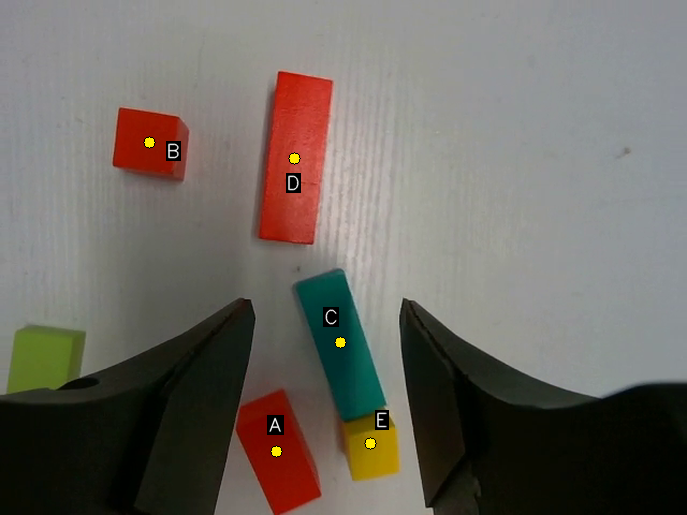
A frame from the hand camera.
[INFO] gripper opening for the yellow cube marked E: 26 mm
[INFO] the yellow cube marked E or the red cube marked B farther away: the yellow cube
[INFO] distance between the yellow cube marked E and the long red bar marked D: 141 mm
